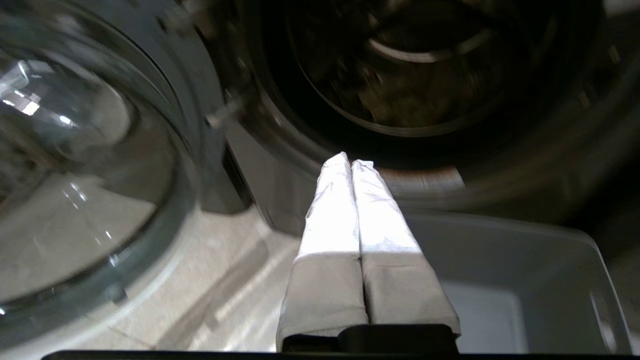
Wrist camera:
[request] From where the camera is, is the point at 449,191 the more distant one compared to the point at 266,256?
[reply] No.
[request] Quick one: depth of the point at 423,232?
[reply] 0.607 m.
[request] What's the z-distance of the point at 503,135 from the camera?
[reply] 0.502 m.
